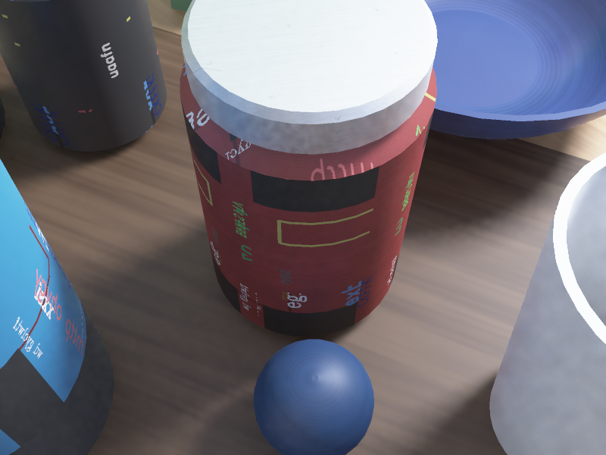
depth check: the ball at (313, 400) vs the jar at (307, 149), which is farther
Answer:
The ball.
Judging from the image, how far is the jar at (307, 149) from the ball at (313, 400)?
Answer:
Just about 3.2 inches.
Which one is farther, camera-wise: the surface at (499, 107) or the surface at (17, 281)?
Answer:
The surface at (499, 107) is farther.
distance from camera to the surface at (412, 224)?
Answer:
11.4 inches or so.
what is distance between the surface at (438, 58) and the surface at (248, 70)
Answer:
About 7.7 inches, straight-line.
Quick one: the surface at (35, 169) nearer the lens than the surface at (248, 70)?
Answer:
no
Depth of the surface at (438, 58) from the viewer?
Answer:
Around 13.4 inches.
